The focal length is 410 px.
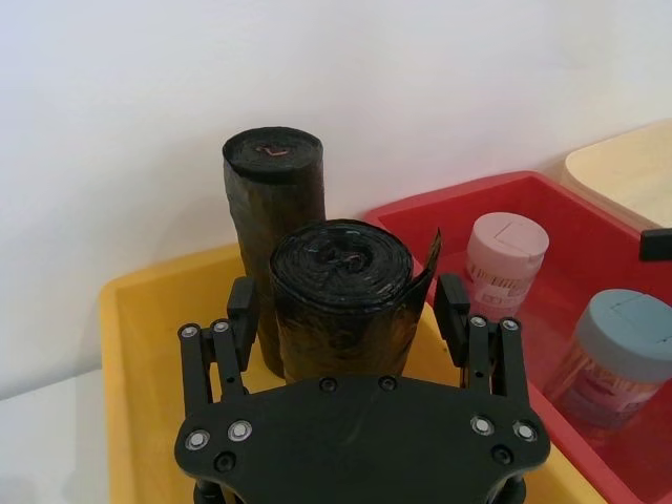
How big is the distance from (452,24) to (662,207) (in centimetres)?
39.7

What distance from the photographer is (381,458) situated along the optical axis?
100 millimetres

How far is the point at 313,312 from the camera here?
0.14 meters

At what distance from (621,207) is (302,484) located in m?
0.35

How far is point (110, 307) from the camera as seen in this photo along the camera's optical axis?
0.25 m

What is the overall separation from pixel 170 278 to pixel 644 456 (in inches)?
12.63

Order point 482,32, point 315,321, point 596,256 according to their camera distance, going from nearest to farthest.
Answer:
point 315,321
point 482,32
point 596,256

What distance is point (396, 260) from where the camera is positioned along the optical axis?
0.508ft

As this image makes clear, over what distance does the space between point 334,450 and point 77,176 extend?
197mm

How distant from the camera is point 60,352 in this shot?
27.2cm

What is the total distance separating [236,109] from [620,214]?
30.9cm

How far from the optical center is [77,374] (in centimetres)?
28.8

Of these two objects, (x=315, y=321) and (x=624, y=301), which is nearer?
(x=315, y=321)

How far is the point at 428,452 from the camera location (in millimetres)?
101

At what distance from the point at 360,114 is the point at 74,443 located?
27.0 cm

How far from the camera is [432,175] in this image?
13.35 inches

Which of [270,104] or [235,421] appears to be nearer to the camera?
[235,421]

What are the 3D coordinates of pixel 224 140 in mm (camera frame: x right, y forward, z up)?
(-65, 242, 67)

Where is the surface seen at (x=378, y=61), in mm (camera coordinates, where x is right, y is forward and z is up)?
(27, 257, 120)

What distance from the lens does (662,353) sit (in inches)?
8.23

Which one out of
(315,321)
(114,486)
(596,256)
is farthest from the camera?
(596,256)

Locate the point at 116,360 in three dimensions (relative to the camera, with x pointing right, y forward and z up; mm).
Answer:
(-118, 220, -57)
